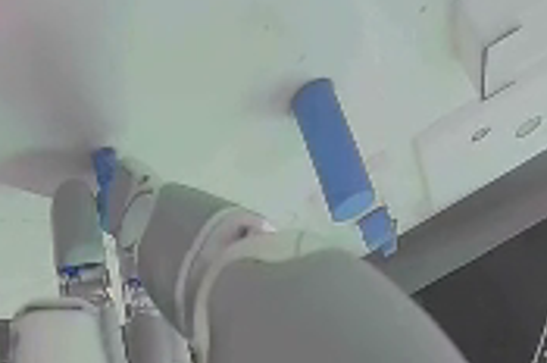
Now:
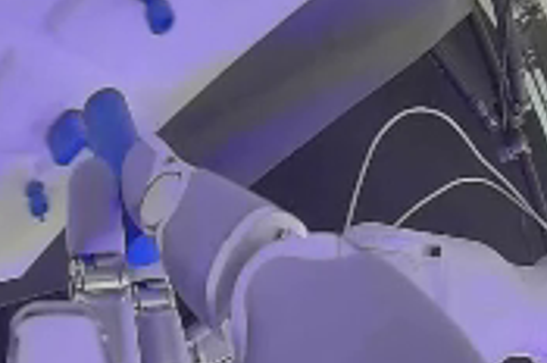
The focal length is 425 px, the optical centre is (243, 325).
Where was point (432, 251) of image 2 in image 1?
out of view
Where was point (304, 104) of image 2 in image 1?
[490, 231]
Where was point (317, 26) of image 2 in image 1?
[532, 172]
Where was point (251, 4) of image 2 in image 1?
[512, 155]
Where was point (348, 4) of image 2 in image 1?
out of view
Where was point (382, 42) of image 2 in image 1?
out of view
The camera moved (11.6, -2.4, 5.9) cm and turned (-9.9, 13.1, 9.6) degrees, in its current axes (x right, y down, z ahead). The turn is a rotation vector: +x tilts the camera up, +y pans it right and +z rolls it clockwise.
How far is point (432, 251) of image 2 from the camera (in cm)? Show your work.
Match in image 1: out of view, so can't triangulate
Depth by eye ≈ 33.8 cm
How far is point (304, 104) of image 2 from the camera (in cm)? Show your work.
Match in image 1: (490, 231)
Lens distortion: too large to triangulate
Depth by eye ≈ 51.8 cm
